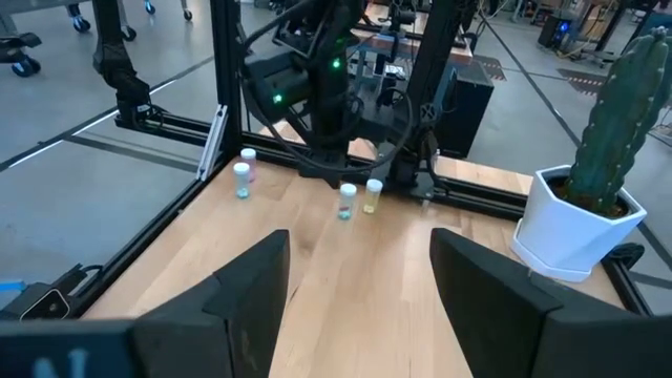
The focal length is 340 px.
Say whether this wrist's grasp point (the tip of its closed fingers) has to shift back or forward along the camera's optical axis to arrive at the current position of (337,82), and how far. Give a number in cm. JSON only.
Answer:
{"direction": "forward", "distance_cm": 30.3}

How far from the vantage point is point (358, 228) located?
0.591 metres

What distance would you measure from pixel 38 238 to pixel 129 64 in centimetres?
129.7

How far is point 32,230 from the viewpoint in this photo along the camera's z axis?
1.546m

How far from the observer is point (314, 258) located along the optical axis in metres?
0.525

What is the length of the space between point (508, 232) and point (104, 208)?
6.039 ft

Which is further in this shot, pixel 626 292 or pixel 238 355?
pixel 626 292

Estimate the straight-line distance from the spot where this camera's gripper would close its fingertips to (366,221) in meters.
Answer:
0.504

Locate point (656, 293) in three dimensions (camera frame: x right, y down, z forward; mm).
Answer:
(1586, 529, 1673)

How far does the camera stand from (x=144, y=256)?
1.618ft

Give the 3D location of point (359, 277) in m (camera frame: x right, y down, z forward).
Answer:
(0.035, 0.135, 0.507)

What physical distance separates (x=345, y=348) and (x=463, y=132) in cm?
218.7

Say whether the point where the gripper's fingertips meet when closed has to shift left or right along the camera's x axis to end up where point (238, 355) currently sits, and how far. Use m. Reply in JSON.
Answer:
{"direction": "left", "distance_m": 0.028}

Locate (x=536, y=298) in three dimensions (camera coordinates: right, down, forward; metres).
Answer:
(0.039, 0.022, 0.065)

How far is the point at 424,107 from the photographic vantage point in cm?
57.1

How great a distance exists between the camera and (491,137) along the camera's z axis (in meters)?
2.779

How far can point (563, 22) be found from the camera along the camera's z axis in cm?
500.6

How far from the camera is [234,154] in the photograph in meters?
0.724

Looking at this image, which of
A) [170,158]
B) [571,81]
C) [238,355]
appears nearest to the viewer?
[238,355]

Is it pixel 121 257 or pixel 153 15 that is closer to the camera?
pixel 121 257

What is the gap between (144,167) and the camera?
6.640ft

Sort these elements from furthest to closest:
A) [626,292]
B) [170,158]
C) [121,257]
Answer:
[170,158]
[626,292]
[121,257]

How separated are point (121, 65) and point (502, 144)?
2665mm

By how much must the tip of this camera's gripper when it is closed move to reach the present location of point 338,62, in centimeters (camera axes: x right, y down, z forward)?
(-0.7, -16.3, 28.9)

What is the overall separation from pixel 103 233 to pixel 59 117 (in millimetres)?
1373

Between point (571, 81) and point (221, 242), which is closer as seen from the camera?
point (221, 242)

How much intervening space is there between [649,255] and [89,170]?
3209 millimetres
